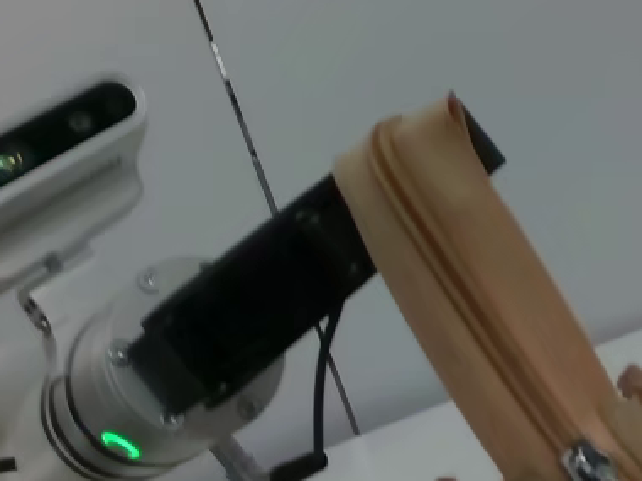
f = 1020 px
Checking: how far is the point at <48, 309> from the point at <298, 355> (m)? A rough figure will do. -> 0.41 m
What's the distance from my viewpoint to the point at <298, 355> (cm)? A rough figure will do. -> 73 cm
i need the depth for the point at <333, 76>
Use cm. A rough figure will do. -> 67 cm
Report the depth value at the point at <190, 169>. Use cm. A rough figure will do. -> 68 cm
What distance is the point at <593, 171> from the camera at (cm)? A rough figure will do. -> 70 cm
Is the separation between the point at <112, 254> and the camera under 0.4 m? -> Nope
